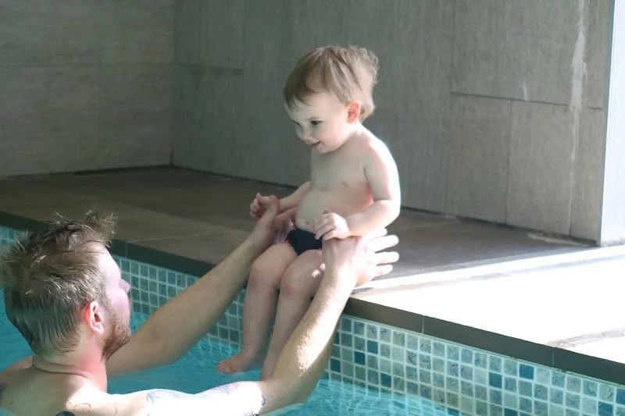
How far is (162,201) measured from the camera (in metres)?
6.09

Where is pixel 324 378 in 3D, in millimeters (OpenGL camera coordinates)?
(46, -640, -3945)

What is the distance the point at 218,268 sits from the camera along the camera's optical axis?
4016 mm

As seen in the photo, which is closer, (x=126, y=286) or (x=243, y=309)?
(x=126, y=286)

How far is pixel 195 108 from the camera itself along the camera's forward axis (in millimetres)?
7453

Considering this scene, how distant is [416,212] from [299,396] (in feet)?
8.89

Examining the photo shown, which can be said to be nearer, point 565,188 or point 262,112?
point 565,188

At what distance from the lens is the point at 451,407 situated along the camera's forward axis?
3.59 meters

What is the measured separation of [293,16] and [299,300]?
10.7ft

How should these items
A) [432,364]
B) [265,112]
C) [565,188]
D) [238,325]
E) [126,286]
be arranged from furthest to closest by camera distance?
1. [265,112]
2. [565,188]
3. [238,325]
4. [432,364]
5. [126,286]

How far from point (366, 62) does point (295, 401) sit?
1.30m

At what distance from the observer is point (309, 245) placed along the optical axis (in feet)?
12.9

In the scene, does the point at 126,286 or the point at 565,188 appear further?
the point at 565,188

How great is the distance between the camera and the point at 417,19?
593 cm

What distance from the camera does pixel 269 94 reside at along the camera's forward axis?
687cm

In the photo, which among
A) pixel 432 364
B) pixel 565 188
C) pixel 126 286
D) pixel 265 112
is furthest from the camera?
pixel 265 112

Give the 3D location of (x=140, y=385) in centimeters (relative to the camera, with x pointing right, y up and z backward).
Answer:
(-61, -63, -372)

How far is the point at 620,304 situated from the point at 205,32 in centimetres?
421

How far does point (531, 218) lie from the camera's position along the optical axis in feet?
18.1

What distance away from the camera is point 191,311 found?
3.86m

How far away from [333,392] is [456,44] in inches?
102

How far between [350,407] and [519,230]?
6.94 feet

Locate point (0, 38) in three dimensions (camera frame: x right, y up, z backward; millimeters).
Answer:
(-2023, 1099, -6801)
